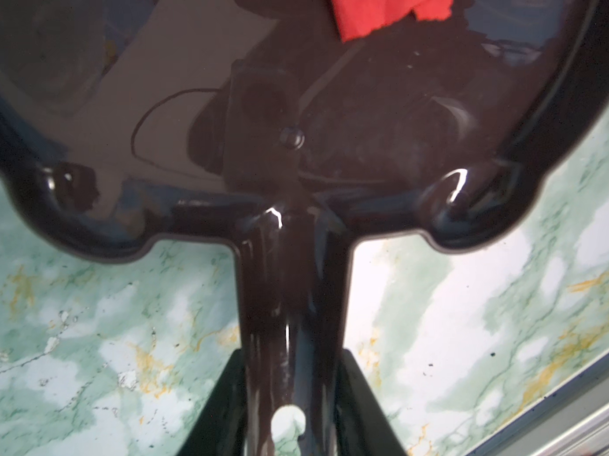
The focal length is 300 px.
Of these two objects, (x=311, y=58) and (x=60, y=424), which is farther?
(x=60, y=424)

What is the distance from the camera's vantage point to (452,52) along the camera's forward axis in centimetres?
7.1

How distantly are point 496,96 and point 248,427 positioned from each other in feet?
0.33

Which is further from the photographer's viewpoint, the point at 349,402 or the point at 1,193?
the point at 1,193

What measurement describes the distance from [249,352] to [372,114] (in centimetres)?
6.4

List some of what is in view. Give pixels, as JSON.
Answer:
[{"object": "dark brown dustpan", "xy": [169, 87]}]

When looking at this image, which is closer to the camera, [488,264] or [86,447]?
[488,264]

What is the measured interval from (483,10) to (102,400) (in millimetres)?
204

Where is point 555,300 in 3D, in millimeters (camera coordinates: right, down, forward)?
(119, 32, 151)

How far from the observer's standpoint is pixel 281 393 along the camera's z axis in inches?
3.09

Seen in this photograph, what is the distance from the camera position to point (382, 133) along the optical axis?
0.07 m

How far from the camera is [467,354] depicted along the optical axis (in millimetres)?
162

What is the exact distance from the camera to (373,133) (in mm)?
74

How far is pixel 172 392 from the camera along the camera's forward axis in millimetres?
149

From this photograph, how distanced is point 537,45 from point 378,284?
0.09 metres

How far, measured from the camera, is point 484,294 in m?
0.14

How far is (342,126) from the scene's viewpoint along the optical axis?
72 millimetres

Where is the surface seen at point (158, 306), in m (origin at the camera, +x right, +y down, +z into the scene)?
(-0.061, 0.030, 0.124)
